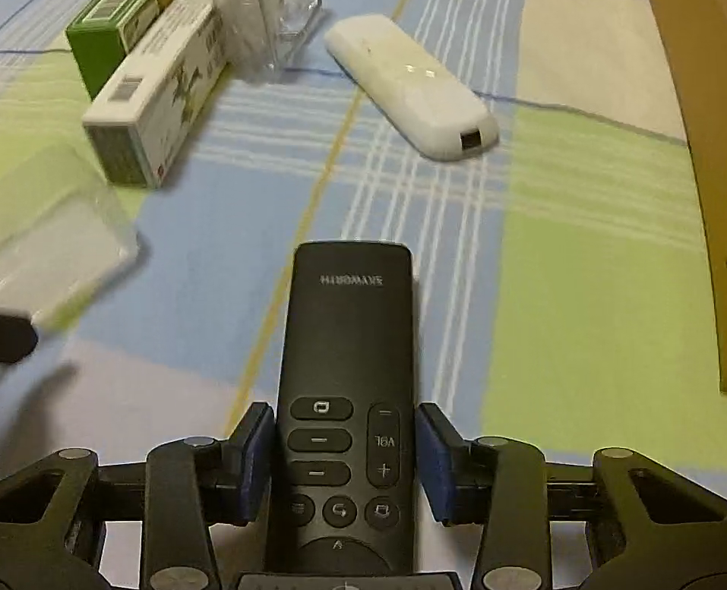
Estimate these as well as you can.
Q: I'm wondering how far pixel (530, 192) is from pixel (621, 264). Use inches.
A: about 1.9 inches
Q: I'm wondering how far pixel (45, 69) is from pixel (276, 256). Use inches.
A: about 8.5 inches
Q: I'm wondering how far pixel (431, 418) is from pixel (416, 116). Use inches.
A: about 5.9 inches
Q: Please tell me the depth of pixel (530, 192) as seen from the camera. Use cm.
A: about 22.8 centimeters
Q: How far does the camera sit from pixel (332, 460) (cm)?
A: about 13.4 centimeters
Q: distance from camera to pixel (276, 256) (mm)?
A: about 208 millimeters
